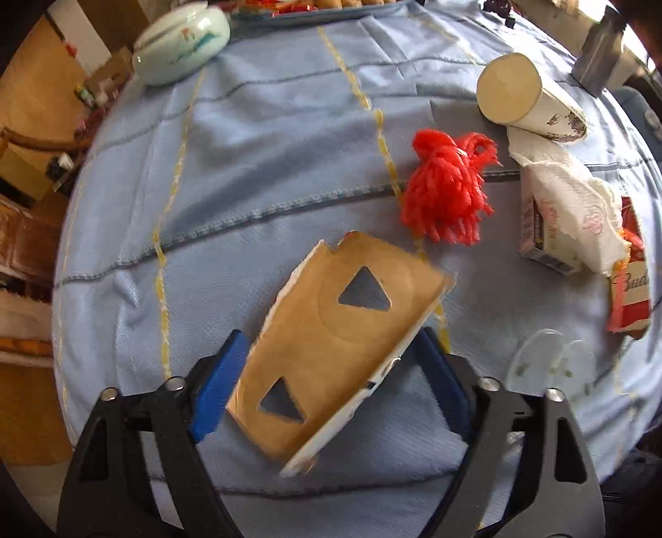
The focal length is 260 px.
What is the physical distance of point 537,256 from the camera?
114mm

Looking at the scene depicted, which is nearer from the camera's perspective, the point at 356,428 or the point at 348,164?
the point at 356,428

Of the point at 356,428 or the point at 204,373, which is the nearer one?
the point at 204,373

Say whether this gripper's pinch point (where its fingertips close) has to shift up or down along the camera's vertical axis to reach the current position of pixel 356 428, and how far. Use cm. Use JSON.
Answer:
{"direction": "down", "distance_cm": 4.5}

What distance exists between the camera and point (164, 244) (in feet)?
0.47

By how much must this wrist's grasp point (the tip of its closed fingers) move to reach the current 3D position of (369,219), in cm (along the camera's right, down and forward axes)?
(2.1, -5.9, 0.6)

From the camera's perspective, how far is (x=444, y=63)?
0.18m

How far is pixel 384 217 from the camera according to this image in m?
0.14

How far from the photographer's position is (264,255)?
136mm

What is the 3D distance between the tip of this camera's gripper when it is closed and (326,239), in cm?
4.9

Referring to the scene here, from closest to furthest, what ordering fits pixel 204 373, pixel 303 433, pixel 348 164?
pixel 204 373
pixel 303 433
pixel 348 164

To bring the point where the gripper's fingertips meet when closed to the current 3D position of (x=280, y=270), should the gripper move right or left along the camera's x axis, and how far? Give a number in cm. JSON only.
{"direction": "left", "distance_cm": 2.6}

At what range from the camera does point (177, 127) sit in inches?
7.11

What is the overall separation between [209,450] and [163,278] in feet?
0.36

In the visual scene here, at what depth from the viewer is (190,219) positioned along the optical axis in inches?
5.71

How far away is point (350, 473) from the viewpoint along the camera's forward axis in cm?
9.8

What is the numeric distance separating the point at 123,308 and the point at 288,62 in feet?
0.87

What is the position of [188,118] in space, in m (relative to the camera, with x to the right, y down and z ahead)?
(-0.133, -0.138, 0.182)

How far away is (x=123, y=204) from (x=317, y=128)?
175 mm

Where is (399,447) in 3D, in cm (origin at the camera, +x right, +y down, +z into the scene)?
(3.4, 9.2, 10.0)

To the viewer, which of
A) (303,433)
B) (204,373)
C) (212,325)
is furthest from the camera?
(212,325)

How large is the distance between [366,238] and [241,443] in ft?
0.43

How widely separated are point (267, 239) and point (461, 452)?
16.0 centimetres

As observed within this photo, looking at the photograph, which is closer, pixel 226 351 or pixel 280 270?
pixel 226 351

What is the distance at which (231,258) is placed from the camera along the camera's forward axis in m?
0.14

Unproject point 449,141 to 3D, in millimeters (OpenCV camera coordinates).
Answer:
(62, -65, 113)

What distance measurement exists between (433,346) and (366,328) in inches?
1.28
